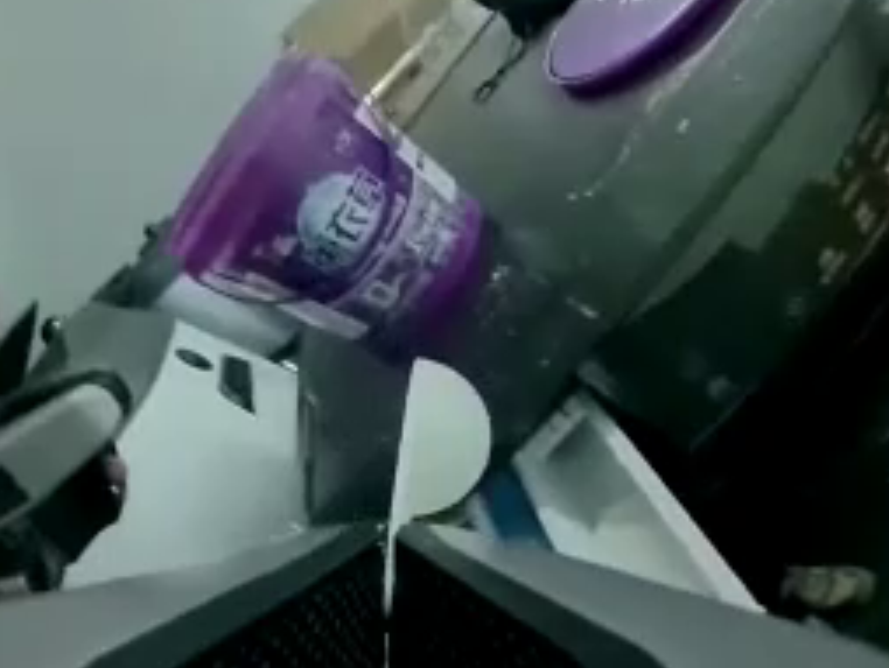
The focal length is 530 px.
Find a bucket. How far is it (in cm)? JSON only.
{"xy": [313, 211], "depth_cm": 28.6}
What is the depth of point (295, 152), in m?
0.275
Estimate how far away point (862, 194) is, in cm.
19.3
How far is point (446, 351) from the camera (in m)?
0.299
